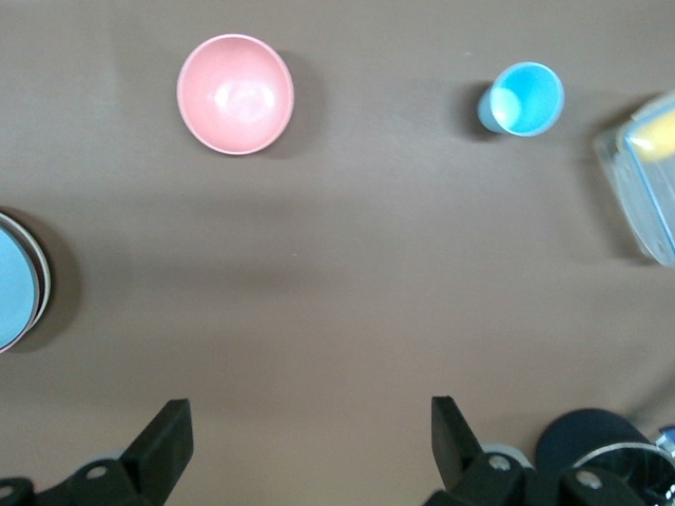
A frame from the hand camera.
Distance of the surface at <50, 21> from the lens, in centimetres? About 51.4 cm.
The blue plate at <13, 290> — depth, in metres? 0.559 m, roughly.
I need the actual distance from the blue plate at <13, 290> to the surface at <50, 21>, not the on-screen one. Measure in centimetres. About 35.8 cm.
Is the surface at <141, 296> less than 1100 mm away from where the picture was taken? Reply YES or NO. YES.
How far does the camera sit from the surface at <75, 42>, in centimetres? 51.8 cm, roughly.
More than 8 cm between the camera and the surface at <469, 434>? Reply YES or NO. YES.
